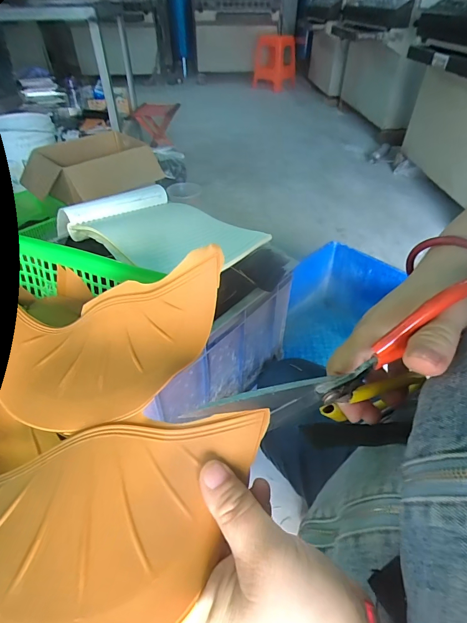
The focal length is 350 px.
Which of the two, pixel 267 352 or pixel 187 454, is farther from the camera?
pixel 267 352

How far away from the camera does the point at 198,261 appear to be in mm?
253

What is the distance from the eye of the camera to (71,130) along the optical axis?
1.974 meters

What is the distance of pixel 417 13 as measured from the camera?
1.923 meters

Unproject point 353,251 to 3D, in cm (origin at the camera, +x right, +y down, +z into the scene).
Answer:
(37.5, -18.6, 109.5)

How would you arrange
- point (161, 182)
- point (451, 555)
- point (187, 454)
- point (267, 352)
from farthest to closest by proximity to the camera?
point (161, 182) → point (267, 352) → point (187, 454) → point (451, 555)

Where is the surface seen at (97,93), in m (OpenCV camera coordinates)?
(-0.855, -1.370, 2.202)

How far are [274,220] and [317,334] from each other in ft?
2.916

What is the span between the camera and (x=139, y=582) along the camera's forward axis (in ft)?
0.519

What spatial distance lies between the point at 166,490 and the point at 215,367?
323 millimetres

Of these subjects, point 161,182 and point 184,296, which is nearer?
point 184,296

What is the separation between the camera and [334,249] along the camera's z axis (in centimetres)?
113.7

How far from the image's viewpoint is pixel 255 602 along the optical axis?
5.83 inches

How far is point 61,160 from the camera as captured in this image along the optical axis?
1.704m

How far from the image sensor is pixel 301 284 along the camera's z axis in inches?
46.46

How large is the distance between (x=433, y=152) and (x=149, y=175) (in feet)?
4.344

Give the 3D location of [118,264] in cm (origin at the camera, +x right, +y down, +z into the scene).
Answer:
(-11.1, -4.6, 34.0)

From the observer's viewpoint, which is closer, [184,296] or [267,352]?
[184,296]

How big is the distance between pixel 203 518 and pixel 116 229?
449 millimetres

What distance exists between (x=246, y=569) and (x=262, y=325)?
41.9 cm

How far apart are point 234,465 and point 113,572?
75 mm

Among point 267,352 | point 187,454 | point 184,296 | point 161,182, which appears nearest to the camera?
point 187,454

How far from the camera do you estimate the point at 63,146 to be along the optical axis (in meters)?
1.711
